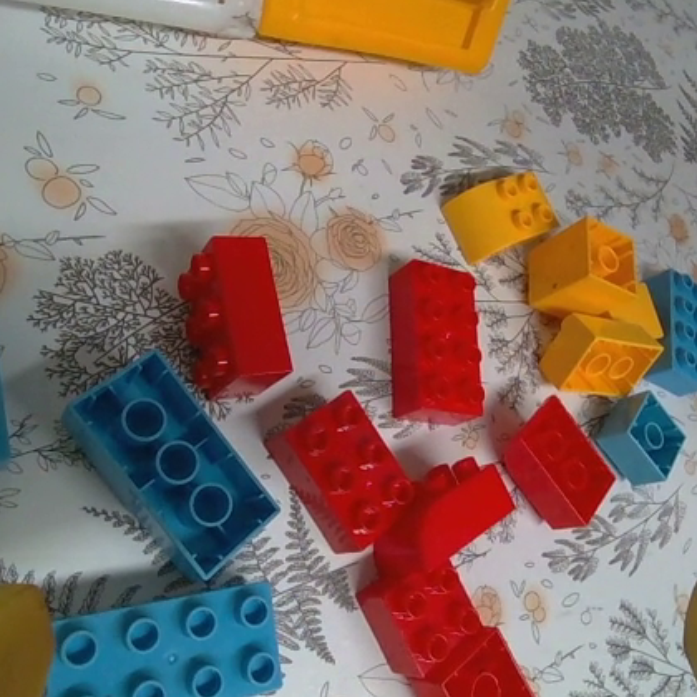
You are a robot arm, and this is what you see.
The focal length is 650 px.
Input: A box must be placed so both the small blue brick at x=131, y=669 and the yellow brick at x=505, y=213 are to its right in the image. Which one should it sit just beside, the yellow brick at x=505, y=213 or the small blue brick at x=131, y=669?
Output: The small blue brick.
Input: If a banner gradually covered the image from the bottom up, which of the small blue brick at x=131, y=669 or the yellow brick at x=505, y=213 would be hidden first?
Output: The small blue brick.
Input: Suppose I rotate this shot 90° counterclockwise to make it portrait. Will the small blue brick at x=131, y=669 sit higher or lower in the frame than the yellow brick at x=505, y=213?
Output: Lower.
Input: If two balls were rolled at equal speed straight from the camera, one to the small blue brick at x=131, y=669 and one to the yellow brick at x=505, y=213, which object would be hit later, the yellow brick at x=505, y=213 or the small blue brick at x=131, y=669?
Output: The yellow brick.
